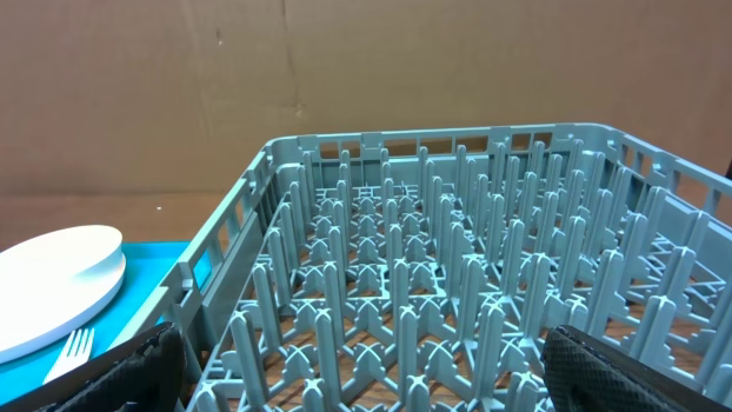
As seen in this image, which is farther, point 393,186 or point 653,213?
point 393,186

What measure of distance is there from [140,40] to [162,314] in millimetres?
473

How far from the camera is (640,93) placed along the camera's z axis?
0.54 m

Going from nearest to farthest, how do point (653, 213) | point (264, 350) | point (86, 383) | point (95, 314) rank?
point (86, 383)
point (264, 350)
point (95, 314)
point (653, 213)

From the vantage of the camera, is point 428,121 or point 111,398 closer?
point 111,398

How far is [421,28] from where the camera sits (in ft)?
1.72

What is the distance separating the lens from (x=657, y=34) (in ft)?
1.68

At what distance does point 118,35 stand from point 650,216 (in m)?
0.74

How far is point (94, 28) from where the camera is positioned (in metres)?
0.55

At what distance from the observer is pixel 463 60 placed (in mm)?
538

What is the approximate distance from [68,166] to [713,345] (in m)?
0.87

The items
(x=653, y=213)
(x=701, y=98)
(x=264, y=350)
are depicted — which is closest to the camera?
(x=264, y=350)

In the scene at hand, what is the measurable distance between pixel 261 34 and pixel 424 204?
33.1 centimetres

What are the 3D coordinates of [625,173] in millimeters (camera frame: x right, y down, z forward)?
(324, -40, 474)

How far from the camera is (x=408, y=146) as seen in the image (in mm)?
567

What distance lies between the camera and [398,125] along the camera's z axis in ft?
1.91

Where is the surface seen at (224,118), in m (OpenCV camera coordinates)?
(-0.221, -0.137, 0.591)

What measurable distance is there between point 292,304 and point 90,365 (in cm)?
29.4

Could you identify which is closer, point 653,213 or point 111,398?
point 111,398

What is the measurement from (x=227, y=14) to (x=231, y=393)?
486 mm

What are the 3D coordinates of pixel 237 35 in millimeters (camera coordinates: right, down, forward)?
(-184, -243, 540)

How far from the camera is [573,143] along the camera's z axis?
0.55 meters

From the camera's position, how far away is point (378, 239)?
17.96 inches
